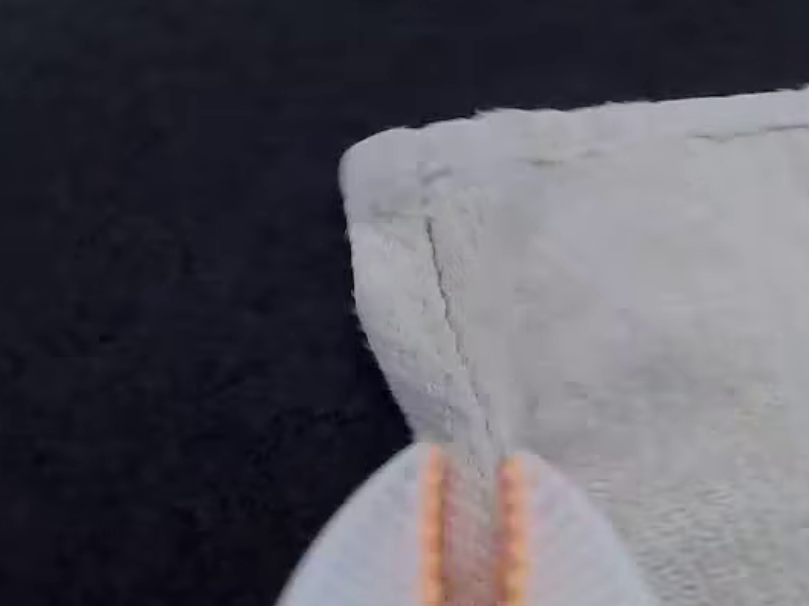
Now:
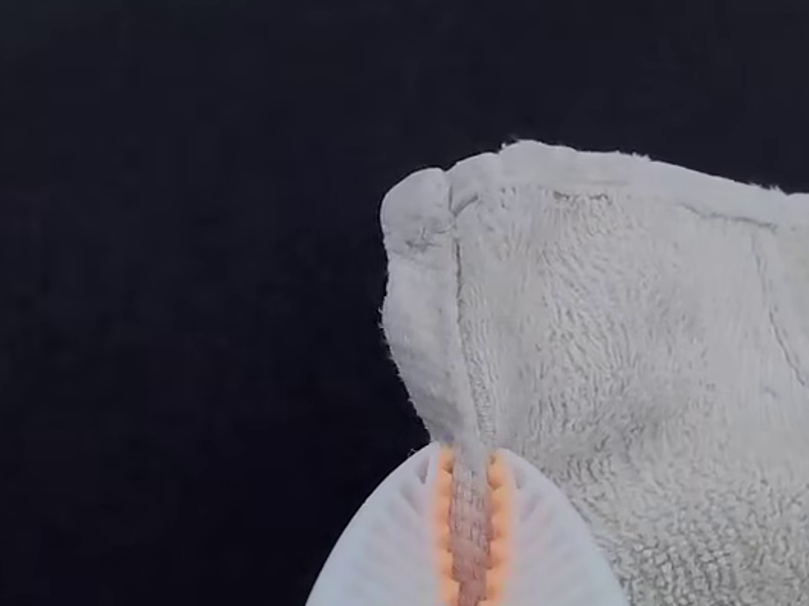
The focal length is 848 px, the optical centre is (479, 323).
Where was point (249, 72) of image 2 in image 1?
[311, 111]
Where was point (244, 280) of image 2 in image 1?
[315, 483]
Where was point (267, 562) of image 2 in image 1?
out of view
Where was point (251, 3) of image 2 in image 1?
[310, 6]
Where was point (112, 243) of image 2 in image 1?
[90, 406]
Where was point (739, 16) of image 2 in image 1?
out of view
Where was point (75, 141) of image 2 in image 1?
[38, 227]
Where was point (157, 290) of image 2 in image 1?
[166, 496]
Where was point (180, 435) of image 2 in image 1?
out of view
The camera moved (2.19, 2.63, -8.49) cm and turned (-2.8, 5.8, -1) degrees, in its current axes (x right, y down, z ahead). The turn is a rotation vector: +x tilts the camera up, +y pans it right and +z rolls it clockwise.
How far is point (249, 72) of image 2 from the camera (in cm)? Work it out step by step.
Same point in image 1: (311, 111)
Lens distortion: too large to triangulate
Depth by eye: about 22.1 cm
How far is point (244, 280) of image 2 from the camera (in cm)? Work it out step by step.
Same point in image 1: (315, 483)
Lens distortion: too large to triangulate
Depth by eye: about 19.4 cm
